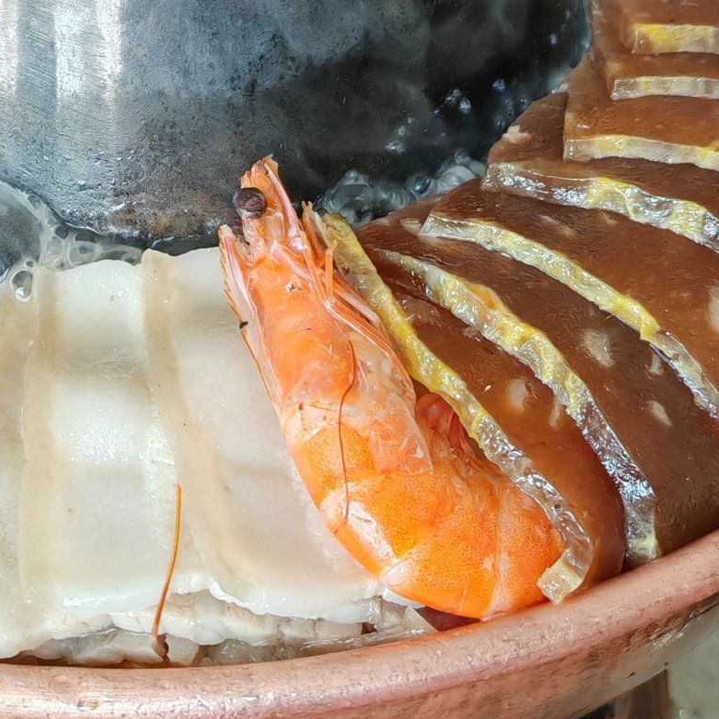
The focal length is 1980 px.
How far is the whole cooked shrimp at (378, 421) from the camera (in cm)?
32.1
